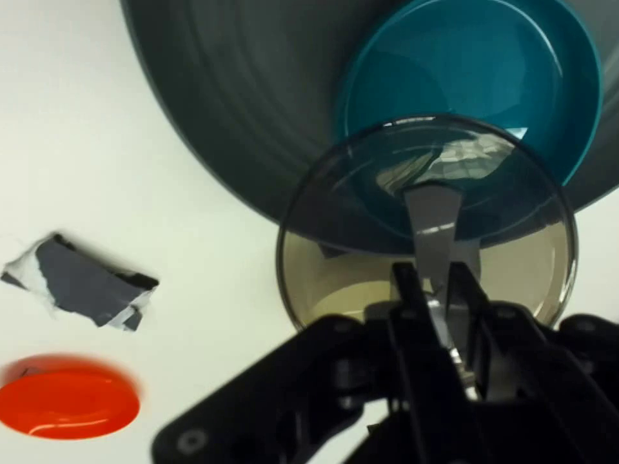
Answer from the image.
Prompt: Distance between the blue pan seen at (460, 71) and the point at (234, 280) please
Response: They're about 7.0 inches apart.

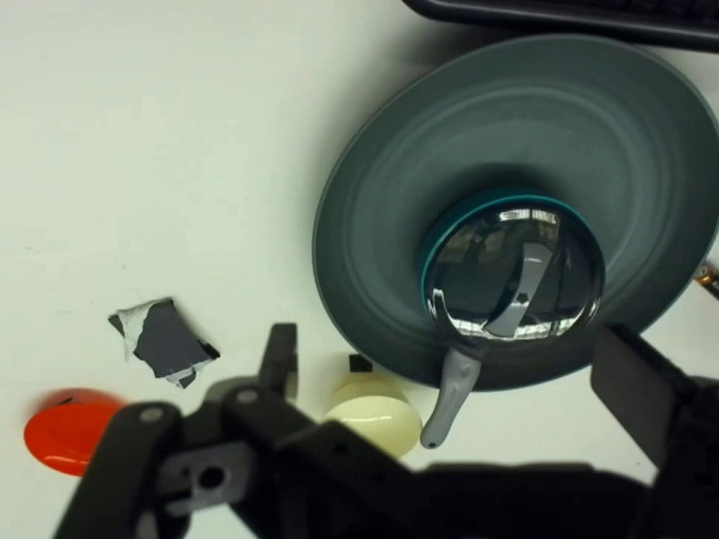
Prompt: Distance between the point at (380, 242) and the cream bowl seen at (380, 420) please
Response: They're about 5.8 inches apart.

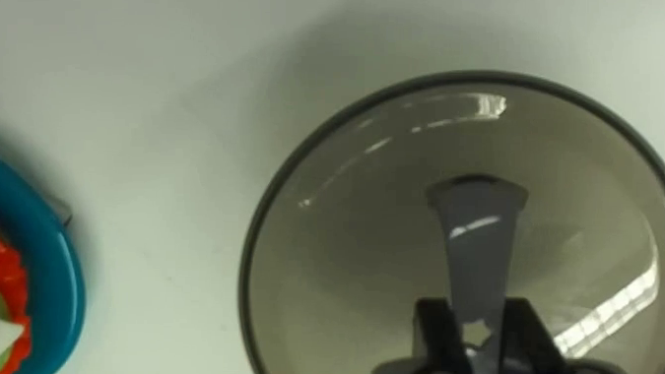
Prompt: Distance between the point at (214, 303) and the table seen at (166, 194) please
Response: They're about 1.6 inches apart.

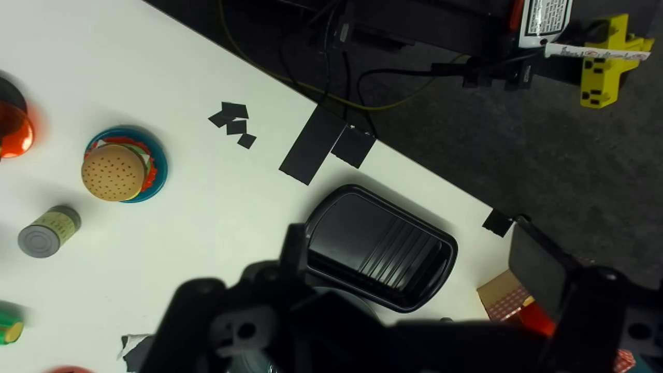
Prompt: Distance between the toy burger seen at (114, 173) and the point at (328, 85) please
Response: They're about 35.0 inches apart.

